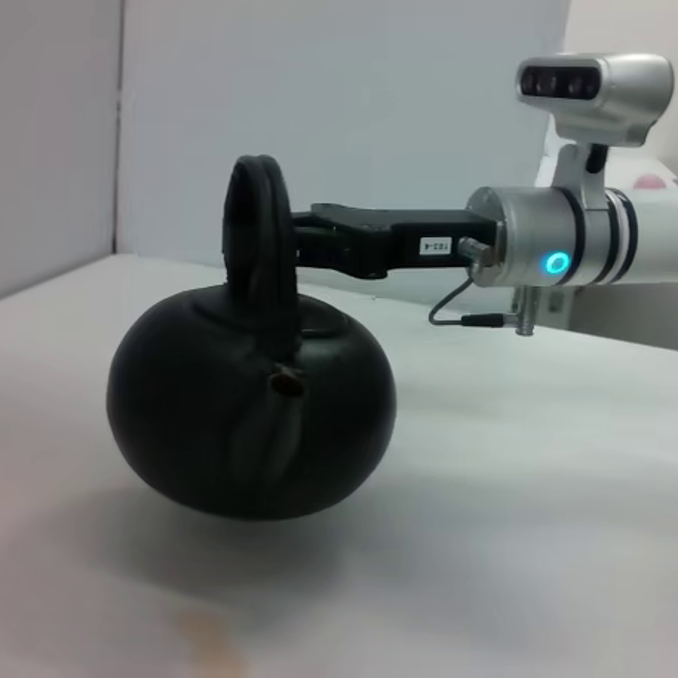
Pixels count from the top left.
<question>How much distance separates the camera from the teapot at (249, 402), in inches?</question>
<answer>approximately 13.8 inches</answer>
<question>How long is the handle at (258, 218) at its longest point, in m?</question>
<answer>approximately 0.073 meters</answer>
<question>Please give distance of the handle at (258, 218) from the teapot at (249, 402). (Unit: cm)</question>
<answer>approximately 7.4 centimeters</answer>
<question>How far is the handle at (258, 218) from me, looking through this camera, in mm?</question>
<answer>approximately 361 millimeters</answer>
